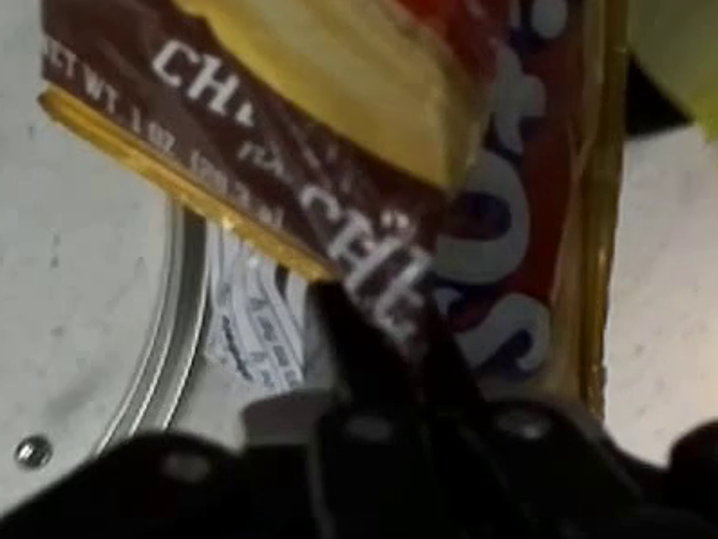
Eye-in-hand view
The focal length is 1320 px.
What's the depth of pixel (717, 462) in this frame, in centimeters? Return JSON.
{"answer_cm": 12.7}
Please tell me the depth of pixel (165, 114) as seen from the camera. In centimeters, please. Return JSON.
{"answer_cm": 16.0}
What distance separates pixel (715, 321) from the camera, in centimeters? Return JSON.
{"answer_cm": 41.3}
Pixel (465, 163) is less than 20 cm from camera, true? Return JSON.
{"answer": true}
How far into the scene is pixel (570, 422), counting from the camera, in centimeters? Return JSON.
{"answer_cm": 13.3}
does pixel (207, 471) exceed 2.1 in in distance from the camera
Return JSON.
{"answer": true}
